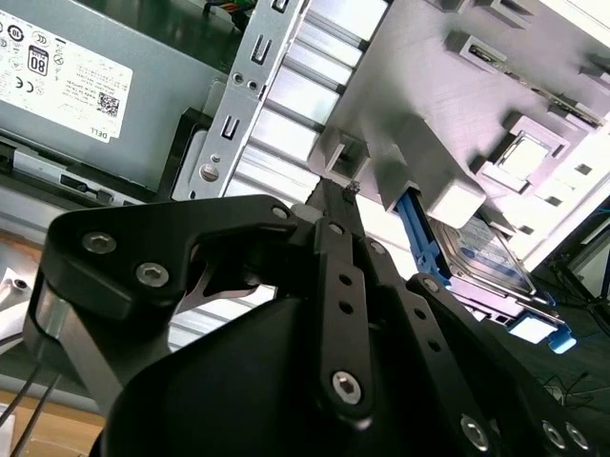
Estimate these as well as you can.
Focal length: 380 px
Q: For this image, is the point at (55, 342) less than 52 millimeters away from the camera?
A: no
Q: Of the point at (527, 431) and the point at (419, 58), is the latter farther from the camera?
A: yes
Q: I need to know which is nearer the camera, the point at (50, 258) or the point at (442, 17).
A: the point at (50, 258)
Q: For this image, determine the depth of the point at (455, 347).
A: 104 millimeters
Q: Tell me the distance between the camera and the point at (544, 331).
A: 263 millimeters
